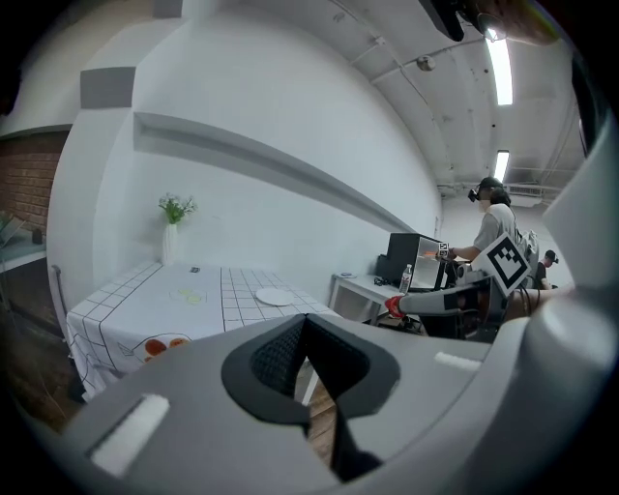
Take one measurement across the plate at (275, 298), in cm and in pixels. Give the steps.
Actual span ≈ 15.7 cm
Opposite edges: (254, 294), (294, 300)
Span in the image = √((294 - 254)² + (300 - 294)²) = 40 px
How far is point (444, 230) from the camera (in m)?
3.188
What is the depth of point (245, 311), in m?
0.394
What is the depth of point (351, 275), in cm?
122.4
